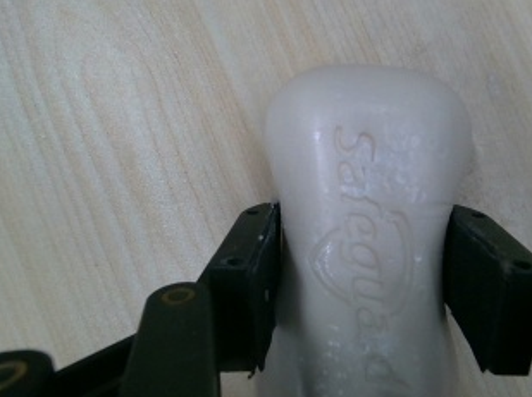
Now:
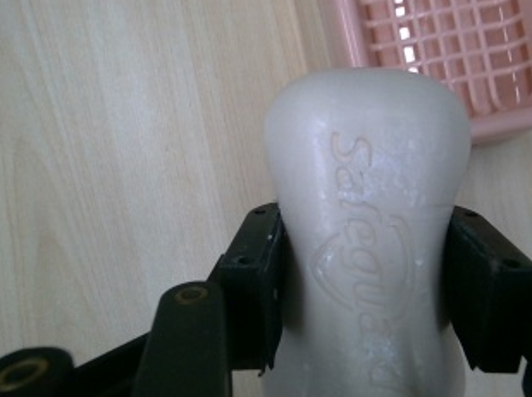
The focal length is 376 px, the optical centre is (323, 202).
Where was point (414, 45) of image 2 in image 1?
out of view
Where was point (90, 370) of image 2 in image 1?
on the gripper
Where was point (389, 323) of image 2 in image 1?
moved
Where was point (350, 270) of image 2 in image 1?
moved
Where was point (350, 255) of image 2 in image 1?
moved
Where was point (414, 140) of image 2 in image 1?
moved
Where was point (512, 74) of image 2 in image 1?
out of view
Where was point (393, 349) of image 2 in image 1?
moved
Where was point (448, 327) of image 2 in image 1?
on the gripper
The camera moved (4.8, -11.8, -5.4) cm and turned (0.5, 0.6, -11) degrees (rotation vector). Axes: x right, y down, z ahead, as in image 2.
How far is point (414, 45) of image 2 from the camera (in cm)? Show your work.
In image 1: out of view, so can't triangulate
Estimated depth ≈ 15.4 cm
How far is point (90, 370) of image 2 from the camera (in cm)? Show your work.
In image 1: it moves with the camera, so can't triangulate
Estimated depth ≈ 5.9 cm
